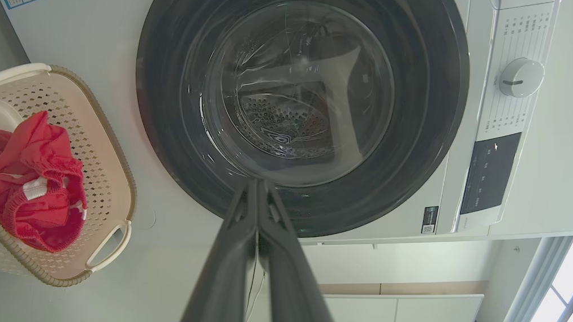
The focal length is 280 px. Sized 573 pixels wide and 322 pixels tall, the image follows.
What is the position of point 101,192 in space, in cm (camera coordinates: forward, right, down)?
(45.9, -31.8, 5.6)

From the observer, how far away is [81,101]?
1.296ft

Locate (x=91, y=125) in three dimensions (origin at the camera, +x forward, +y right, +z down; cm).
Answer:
(42.1, -31.3, -5.6)

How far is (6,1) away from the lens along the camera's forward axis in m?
0.337

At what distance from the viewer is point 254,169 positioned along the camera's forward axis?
495 millimetres

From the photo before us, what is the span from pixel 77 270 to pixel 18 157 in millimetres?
167

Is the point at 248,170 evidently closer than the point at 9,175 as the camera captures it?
No

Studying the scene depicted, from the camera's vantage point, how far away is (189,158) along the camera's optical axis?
43.9cm

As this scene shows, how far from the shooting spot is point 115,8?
0.347 metres

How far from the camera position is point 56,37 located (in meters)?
0.365

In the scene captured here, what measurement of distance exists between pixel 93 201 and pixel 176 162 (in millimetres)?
165

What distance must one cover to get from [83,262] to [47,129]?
0.609ft

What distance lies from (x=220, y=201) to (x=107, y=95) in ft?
0.829

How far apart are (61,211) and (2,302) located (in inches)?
7.73

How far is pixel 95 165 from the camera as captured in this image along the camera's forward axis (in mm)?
449

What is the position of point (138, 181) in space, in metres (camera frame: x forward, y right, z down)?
(0.510, -0.278, 0.039)

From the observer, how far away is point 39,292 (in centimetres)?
43.2

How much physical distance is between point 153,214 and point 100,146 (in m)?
0.184

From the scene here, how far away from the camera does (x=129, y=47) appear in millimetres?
375

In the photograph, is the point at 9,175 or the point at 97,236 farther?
the point at 97,236
